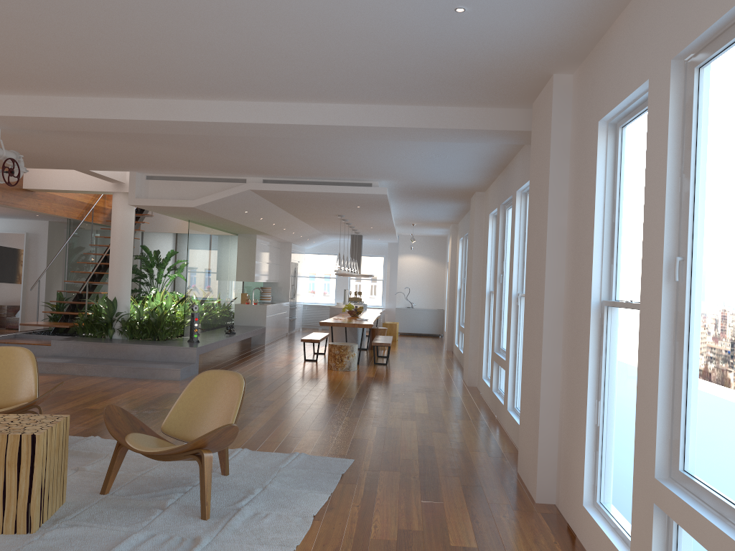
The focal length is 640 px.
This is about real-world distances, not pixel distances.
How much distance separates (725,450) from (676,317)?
57 centimetres

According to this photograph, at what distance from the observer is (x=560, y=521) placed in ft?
12.5

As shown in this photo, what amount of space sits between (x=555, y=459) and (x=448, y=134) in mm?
2656

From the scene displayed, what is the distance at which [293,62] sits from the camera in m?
4.15

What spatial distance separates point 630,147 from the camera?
334cm

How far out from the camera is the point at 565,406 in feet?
13.0

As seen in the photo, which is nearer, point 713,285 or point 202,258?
point 713,285

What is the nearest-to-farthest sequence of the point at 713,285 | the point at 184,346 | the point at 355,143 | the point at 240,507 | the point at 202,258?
the point at 713,285 → the point at 240,507 → the point at 355,143 → the point at 184,346 → the point at 202,258

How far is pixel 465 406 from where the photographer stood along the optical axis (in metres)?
7.35

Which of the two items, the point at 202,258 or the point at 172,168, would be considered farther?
the point at 202,258

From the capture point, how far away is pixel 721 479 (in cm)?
217

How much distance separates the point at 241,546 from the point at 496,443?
9.86ft

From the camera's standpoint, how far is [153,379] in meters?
8.23

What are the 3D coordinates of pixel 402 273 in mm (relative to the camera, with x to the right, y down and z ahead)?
(960, -49, 17552)

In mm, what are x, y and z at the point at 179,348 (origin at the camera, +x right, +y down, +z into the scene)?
(-2612, 1014, 8857)

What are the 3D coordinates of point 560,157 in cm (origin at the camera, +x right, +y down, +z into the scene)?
(126, -77, 415)

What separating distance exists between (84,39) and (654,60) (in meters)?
3.23

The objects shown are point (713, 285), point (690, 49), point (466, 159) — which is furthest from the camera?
point (466, 159)

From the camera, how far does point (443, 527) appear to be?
3641 millimetres

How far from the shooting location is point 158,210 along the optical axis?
9.00 meters

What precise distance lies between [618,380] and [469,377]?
18.6 ft

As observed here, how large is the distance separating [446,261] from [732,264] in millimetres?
15192

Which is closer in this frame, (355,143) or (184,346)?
(355,143)
